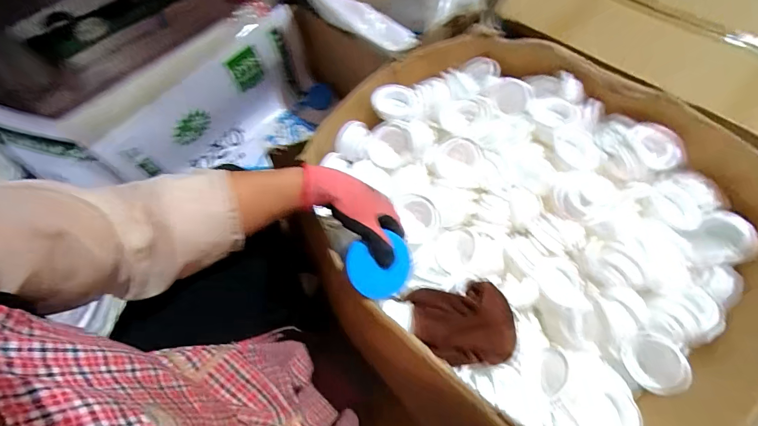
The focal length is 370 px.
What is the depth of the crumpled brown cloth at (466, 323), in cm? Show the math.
Endpoints: (411, 325), (515, 325)
Actual size ≈ 14.0 cm
Size in the image = 515 − 411 = 104 px
Depth = focal length × actual size ÷ size in the image = 370 × 14.0 ÷ 104 = 49.8 cm
